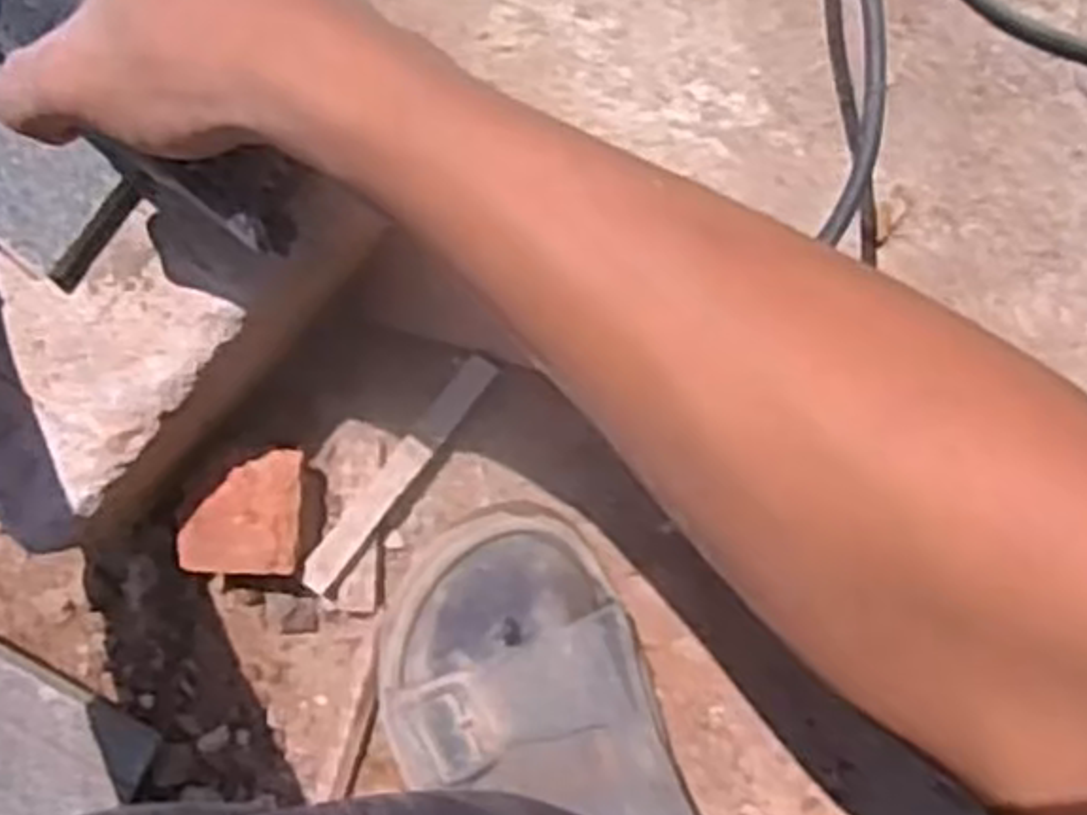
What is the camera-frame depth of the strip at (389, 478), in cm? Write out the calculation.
Edges: (488, 359), (308, 592)
Real size across the line of sight: about 12.3 cm
Apparent size = sqrt((488 - 308)^2 + (592 - 359)^2) = 294 px
Focal length: about 1290 px
Distance = focal length * real size / apparent size = 1290 * 12.3 / 294 = 54.0 cm
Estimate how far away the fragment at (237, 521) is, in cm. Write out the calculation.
Edges: (175, 537), (313, 536)
Real size across the line of sight: about 5.8 cm
Apparent size = sqrt((313 - 175)^2 + (537 - 536)^2) = 138 px
Distance = focal length * real size / apparent size = 1290 * 5.8 / 138 = 54.2 cm
